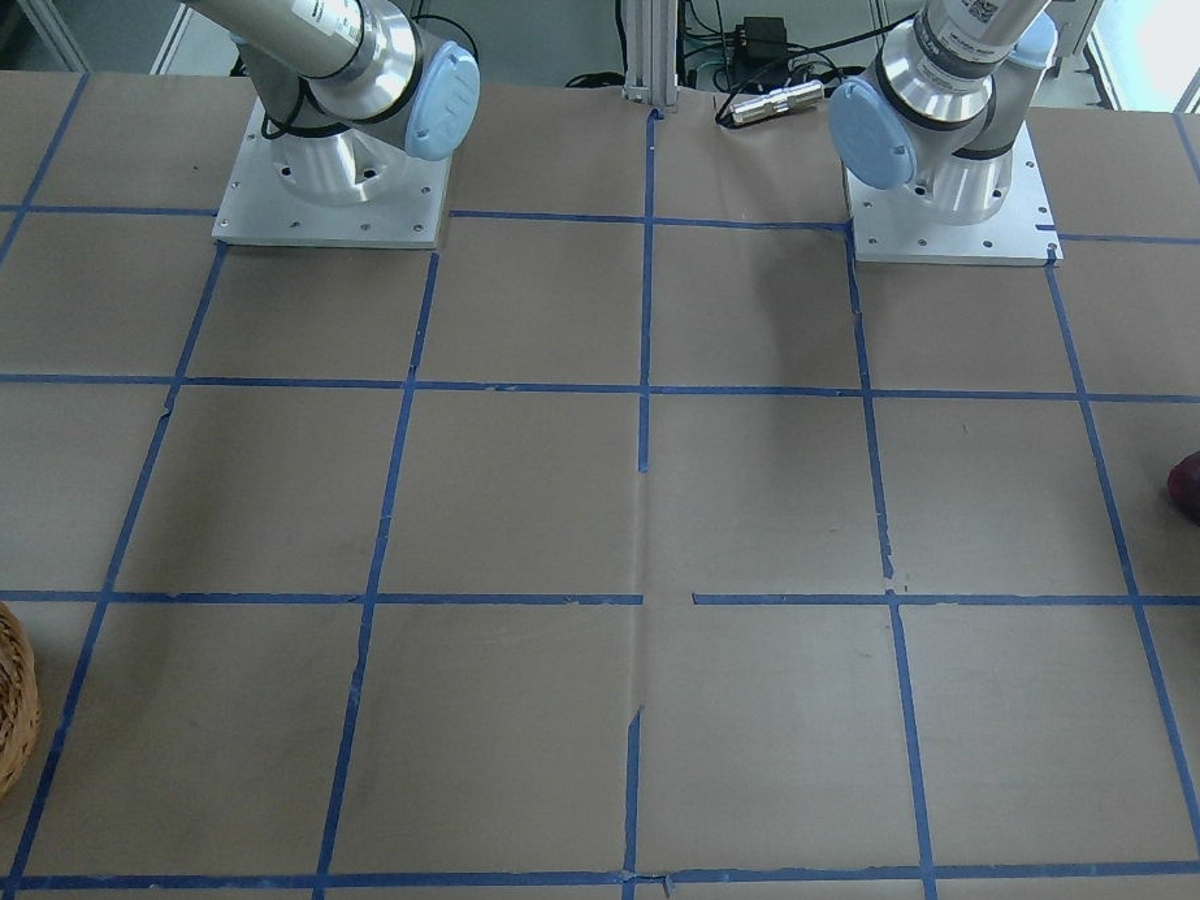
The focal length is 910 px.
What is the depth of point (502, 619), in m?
0.836
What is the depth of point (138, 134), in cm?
112.8
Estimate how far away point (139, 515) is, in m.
0.867
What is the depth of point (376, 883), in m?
0.721
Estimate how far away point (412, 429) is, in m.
0.936
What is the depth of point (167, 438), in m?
0.914
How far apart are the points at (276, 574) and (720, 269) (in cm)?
57.2
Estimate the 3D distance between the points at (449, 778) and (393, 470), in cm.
31.3
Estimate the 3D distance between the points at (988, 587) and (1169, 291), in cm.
47.4
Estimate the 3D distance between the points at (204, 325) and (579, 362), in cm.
40.9
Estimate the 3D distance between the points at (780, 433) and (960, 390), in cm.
20.8
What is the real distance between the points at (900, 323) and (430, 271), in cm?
54.1
